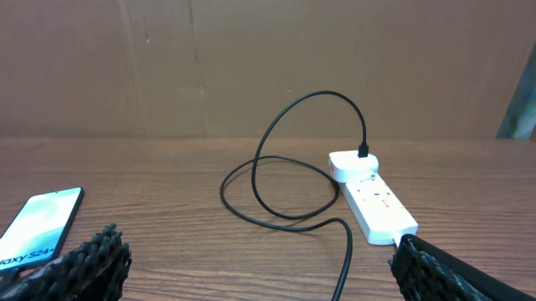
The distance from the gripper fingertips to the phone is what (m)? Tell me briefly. The distance separating the phone from the fingertips is 0.394 m.
